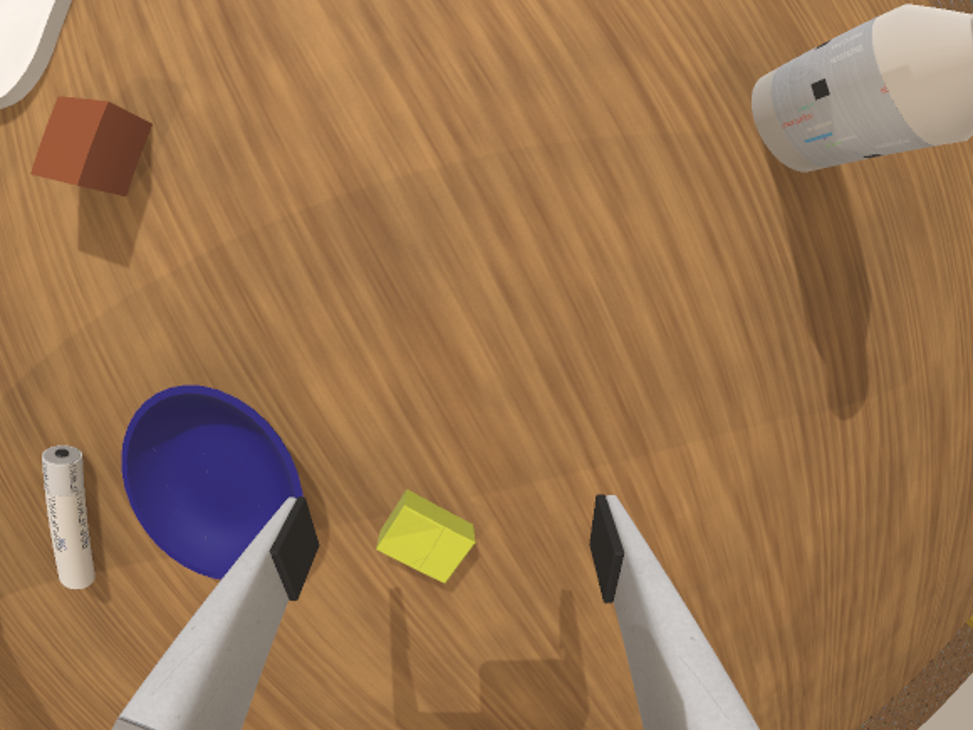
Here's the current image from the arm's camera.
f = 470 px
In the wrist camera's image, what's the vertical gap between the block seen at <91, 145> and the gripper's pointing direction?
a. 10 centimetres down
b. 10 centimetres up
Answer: b.
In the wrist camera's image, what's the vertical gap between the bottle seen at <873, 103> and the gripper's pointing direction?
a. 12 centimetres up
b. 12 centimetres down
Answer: a.
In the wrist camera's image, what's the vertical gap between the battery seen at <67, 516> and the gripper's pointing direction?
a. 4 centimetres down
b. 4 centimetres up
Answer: a.
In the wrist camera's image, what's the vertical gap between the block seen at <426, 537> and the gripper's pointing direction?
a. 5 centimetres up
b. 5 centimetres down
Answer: b.
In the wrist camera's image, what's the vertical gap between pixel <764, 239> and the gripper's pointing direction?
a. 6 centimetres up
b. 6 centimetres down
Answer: a.
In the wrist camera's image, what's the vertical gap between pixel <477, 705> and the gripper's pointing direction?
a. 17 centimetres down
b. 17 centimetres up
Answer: a.
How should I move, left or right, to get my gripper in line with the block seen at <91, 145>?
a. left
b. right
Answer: a.
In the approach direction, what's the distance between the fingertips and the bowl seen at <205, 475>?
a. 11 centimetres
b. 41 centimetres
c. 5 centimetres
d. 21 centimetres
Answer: c.
